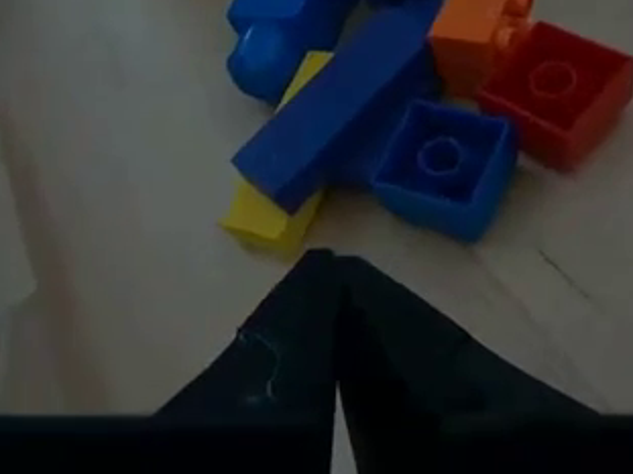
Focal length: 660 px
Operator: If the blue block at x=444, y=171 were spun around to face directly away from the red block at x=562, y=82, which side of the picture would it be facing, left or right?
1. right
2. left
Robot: 2
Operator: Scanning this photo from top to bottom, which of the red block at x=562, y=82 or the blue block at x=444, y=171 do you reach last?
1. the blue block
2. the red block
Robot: 1
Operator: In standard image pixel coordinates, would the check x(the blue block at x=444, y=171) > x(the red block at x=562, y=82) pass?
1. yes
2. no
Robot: 2
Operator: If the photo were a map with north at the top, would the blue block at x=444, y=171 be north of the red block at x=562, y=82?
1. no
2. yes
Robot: 1
